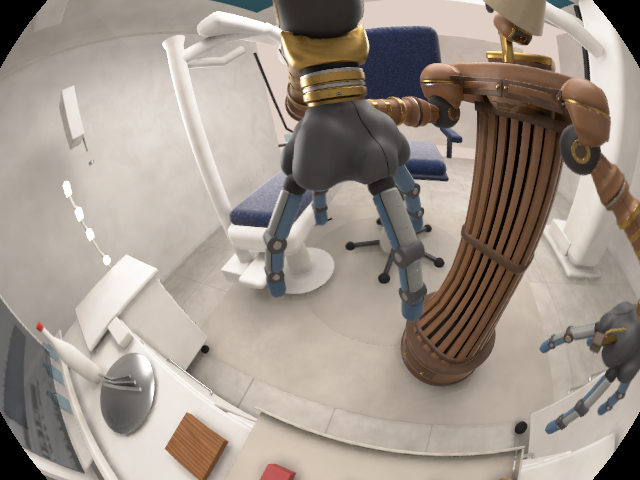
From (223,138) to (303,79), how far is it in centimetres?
361.3

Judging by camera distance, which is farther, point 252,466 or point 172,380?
point 172,380

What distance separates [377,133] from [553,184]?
2.439ft

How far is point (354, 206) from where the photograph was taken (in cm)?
297.5

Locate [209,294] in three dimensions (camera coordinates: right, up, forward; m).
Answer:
(-1.149, -0.567, 2.030)

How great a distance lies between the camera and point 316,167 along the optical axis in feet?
0.526

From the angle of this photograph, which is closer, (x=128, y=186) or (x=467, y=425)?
(x=467, y=425)

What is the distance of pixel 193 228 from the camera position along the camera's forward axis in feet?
9.069

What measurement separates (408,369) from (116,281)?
1.987m

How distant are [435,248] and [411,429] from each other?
1663 mm

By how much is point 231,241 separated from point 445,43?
6643 millimetres

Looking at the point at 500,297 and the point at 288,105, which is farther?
the point at 500,297

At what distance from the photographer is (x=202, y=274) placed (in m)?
2.319

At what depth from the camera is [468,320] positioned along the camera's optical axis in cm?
88.1

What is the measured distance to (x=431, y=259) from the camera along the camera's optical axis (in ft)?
6.052

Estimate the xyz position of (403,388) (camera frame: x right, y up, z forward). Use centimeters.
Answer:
(51.2, -91.1, 106.0)

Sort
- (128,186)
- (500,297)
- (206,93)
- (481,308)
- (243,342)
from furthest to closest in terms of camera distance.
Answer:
(206,93) → (128,186) → (243,342) → (481,308) → (500,297)

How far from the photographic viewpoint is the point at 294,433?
0.395 m

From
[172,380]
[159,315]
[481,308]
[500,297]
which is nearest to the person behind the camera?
[172,380]

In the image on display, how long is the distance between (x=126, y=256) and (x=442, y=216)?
328.9 cm

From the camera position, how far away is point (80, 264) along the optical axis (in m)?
1.257

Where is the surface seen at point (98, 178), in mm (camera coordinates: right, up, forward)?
(-2329, 647, 1385)

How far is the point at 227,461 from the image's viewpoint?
32.7 centimetres
